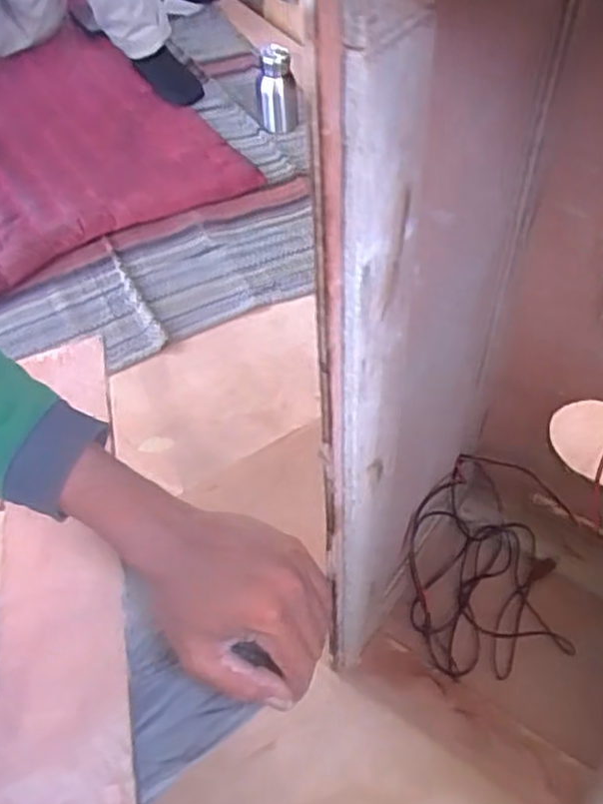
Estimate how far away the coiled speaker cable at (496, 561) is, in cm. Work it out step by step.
Opposite edges: (497, 459), (497, 680)
True size ≈ 21.4 cm
Apparent size = 680 − 459 = 221 px
Focal length ≈ 710 px
Distance from the camera = focal length × true size / apparent size = 710 × 21.4 / 221 = 68.8 cm
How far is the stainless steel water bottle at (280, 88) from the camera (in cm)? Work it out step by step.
Opposite edges: (272, 43), (280, 134)
True size ≈ 16.3 cm
Apparent size = √((280 − 272)² + (134 − 43)²) = 91 px
Distance from the camera = focal length × true size / apparent size = 710 × 16.3 / 91 = 127.2 cm
